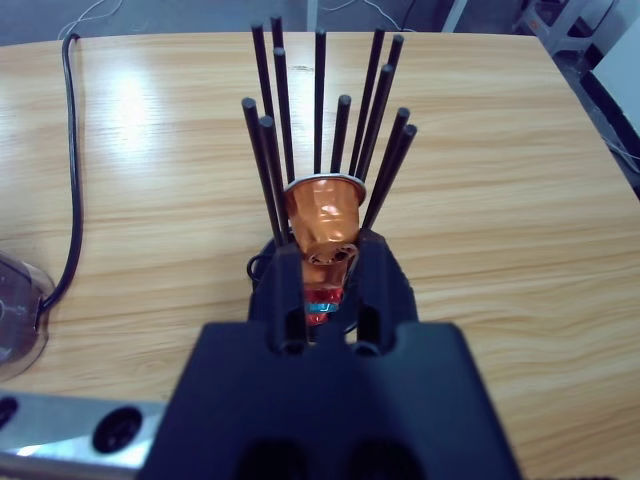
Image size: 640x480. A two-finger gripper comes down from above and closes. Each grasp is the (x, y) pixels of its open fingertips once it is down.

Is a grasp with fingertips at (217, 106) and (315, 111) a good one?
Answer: No

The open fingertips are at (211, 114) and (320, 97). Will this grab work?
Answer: No

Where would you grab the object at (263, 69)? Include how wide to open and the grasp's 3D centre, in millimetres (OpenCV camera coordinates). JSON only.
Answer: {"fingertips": [[247, 109], [288, 102]], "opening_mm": 20, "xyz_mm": [-29, -72, 144]}

